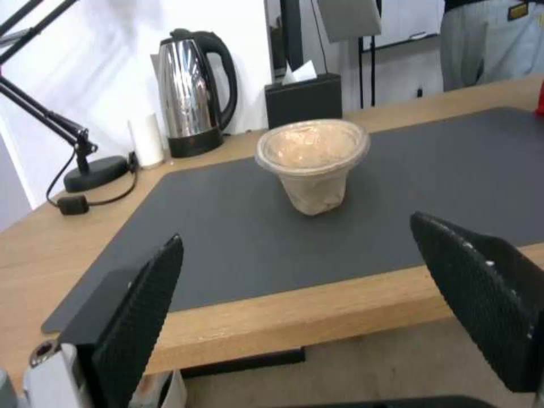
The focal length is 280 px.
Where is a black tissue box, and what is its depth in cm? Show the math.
Location: (314, 98)
Endpoints: (266, 106), (341, 94)
Apparent span = √((341 - 266)² + (106 - 94)²) = 76 px
Actual span ≈ 19.7 cm
Depth = focal length · actual span / apparent span = 280 · 19.7 / 76 = 72.6 cm
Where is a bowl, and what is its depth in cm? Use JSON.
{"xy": [312, 154], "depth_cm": 44.3}
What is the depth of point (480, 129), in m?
0.512
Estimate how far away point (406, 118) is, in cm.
67.1
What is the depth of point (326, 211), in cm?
36.3
